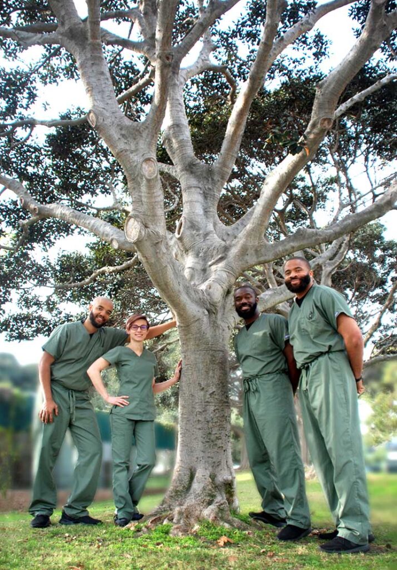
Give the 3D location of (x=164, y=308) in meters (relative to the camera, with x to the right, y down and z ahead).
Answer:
(-0.86, 0.59, 14.20)

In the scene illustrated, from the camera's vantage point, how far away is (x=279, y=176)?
6.13 m

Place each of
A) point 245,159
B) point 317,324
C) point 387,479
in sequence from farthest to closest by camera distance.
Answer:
1. point 245,159
2. point 317,324
3. point 387,479

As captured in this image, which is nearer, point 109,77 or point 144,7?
point 109,77

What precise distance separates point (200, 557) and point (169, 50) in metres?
4.23

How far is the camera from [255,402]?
525cm

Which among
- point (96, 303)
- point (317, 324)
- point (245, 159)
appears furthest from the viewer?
point (245, 159)

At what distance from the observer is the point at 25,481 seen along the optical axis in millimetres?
6680

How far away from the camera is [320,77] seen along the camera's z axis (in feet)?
36.4

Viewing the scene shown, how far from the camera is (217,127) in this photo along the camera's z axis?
1166cm

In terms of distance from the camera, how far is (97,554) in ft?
13.6

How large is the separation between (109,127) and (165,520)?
3758 millimetres

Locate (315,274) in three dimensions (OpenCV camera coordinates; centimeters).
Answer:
(315, -27, 1501)

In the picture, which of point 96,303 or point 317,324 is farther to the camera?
point 96,303

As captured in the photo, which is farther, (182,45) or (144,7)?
(144,7)

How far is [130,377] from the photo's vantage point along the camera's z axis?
18.5 ft

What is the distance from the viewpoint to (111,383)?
1450 cm

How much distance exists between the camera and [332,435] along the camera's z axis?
4.41 m

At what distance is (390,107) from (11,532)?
1033cm

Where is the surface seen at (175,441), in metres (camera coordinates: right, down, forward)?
(-0.36, 2.50, 8.92)

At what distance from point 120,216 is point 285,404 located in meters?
8.70

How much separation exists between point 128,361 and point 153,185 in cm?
184

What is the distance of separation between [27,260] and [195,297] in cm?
774
